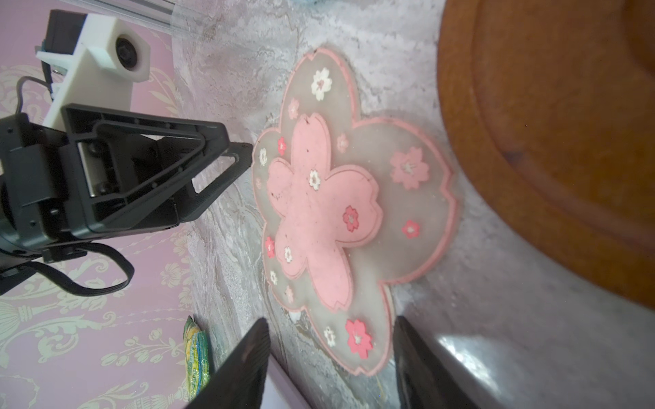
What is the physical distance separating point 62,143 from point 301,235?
0.465 ft

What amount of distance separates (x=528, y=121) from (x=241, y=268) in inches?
9.46

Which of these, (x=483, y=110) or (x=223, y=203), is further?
(x=223, y=203)

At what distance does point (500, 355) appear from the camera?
70mm

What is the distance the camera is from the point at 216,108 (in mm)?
249

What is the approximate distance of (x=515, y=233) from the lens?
0.213 feet

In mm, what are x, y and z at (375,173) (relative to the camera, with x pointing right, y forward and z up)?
(19, 98, 10)

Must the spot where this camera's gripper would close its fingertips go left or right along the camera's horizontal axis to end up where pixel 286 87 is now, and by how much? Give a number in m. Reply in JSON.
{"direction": "left", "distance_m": 0.026}

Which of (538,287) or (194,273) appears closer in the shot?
(538,287)

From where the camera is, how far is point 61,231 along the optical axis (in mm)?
119

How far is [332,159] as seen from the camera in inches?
4.53

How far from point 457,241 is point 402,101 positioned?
2.00 inches

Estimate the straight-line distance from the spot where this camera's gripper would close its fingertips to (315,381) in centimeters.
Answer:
8.2

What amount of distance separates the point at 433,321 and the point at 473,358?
15mm

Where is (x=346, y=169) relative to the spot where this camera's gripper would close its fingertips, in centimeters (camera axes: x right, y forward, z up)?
(0.9, 1.5, 6.4)

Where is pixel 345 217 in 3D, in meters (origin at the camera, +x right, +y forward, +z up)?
(0.008, 0.112, -0.008)

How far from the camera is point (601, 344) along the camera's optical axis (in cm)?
5.4

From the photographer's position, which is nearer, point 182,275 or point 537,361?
point 537,361

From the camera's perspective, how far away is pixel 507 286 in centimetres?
6.7

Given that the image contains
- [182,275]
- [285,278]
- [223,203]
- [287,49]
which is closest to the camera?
[287,49]

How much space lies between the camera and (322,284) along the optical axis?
131 mm

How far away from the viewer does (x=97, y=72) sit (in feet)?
0.51

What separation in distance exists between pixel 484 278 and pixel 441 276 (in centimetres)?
1.4

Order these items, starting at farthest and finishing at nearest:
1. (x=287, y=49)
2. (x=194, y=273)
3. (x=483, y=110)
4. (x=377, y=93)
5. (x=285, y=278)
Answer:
1. (x=194, y=273)
2. (x=285, y=278)
3. (x=287, y=49)
4. (x=377, y=93)
5. (x=483, y=110)

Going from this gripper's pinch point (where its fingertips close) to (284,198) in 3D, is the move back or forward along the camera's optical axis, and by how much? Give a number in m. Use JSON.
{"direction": "forward", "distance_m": 0.058}

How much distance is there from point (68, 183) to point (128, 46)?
10.8 cm

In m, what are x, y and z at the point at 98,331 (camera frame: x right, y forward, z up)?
(-0.437, 0.434, -0.233)
